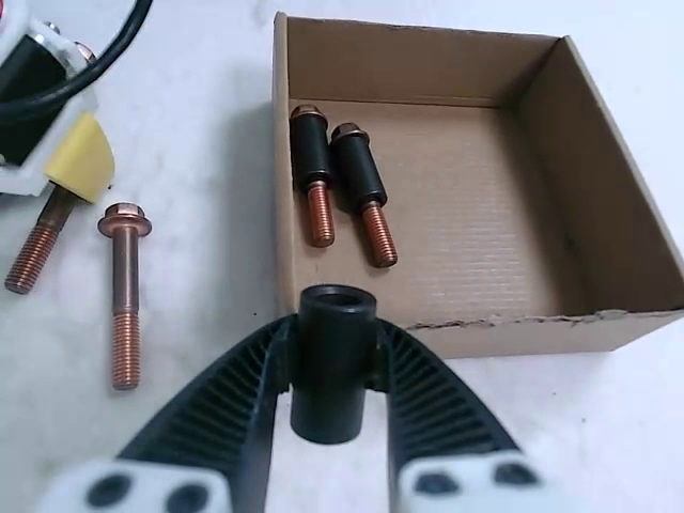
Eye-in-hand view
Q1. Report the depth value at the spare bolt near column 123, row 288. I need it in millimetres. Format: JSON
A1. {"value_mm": 188}

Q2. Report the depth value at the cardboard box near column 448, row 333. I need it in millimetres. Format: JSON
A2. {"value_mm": 169}

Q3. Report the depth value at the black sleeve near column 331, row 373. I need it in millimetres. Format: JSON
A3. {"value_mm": 120}

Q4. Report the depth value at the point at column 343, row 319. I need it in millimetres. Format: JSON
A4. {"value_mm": 117}

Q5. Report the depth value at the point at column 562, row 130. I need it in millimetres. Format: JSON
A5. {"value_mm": 246}

